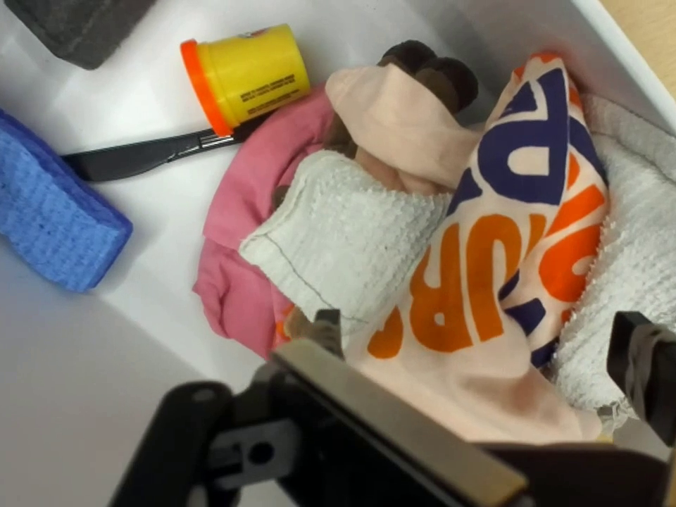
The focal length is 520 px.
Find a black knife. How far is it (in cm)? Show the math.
Location: (132, 158)
Edge pixels: (75, 171), (249, 135)
Apparent size = √((249 − 75)² + (171 − 135)²) = 178 px
Actual size ≈ 10.6 cm
Depth = focal length × actual size ÷ apparent size = 520 × 10.6 ÷ 178 = 31.0 cm
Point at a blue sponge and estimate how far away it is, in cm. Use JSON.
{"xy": [25, 189], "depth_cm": 28.9}
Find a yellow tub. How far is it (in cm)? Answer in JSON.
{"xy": [251, 77], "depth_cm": 25.8}
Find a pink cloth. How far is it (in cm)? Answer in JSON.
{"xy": [239, 282], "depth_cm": 31.5}
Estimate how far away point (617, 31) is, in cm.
15.6
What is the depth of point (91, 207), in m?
0.30
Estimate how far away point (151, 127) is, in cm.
30.5
